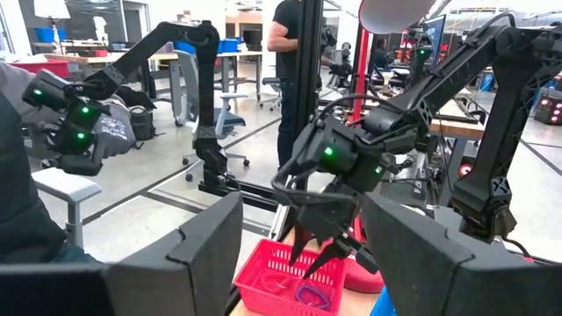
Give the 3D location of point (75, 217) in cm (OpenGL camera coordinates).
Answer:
(-69.8, -21.0, -97.0)

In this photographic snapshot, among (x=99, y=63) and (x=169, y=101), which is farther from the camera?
(x=169, y=101)

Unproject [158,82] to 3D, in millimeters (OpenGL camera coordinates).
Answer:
(-1944, 1179, -4569)

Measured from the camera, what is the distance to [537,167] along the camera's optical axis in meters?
3.176

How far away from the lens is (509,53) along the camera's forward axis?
15.58 inches

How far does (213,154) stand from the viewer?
2.321 ft

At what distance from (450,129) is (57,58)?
333.3cm

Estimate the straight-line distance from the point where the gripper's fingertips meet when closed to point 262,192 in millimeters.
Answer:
634

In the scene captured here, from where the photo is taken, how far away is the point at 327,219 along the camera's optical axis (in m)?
0.354

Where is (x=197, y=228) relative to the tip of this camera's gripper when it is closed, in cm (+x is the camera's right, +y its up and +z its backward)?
(-3.2, -0.1, 3.5)

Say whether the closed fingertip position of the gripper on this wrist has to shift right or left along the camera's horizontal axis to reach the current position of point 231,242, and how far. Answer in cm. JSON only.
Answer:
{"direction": "left", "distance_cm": 2.5}

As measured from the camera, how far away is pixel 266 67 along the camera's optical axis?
557.9cm

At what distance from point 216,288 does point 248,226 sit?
1.996 metres

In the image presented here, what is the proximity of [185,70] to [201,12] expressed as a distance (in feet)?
10.094

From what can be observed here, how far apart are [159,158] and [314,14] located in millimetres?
2864

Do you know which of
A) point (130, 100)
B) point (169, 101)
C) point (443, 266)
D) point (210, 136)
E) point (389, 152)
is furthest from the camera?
point (169, 101)

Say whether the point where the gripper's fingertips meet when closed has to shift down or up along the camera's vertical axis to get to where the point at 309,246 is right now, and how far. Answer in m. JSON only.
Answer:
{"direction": "down", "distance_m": 0.162}

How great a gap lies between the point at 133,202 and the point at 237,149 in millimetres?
1330

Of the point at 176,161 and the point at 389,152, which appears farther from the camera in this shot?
the point at 176,161

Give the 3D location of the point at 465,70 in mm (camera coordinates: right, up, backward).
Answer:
(249, 114, -377)

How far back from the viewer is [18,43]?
11.686 feet

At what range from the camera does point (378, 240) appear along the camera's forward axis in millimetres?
93

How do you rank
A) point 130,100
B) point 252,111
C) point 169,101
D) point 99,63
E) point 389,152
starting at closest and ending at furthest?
point 389,152, point 99,63, point 130,100, point 169,101, point 252,111

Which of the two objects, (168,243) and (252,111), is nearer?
(168,243)

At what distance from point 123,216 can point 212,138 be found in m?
1.748

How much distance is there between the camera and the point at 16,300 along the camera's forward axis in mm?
35

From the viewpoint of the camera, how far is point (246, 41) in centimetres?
532.1
